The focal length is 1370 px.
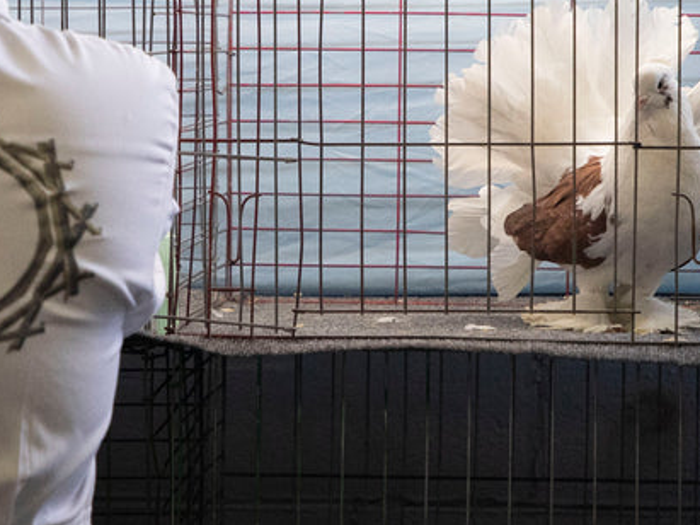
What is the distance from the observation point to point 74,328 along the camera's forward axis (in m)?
1.16

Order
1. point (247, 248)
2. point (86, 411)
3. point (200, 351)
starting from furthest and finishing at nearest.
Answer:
point (247, 248) > point (200, 351) > point (86, 411)

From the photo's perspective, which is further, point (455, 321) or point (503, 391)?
point (503, 391)

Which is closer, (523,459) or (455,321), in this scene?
(455,321)

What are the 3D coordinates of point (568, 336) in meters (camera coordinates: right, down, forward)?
(0.32, 0.11, 2.05)

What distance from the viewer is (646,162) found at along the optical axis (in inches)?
84.0

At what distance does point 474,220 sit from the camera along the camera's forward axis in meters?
2.36

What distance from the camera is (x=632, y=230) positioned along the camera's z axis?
2134mm

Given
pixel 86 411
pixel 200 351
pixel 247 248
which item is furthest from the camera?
pixel 247 248

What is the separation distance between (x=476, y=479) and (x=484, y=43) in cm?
85

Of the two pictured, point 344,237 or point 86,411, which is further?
point 344,237

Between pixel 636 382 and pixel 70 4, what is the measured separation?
129cm

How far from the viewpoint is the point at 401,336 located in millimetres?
2048

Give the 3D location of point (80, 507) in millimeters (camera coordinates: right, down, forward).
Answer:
(-242, 219, 1251)

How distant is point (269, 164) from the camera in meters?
2.60

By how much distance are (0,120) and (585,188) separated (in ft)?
4.11

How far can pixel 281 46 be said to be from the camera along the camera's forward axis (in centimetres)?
249

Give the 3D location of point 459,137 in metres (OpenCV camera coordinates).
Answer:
(0.19, -0.21, 2.31)

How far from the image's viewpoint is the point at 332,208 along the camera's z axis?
8.54ft

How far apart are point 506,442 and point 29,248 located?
1.70 metres

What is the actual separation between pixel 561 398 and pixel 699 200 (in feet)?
2.15

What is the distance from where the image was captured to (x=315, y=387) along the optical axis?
8.83 feet

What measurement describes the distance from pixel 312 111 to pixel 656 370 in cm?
83
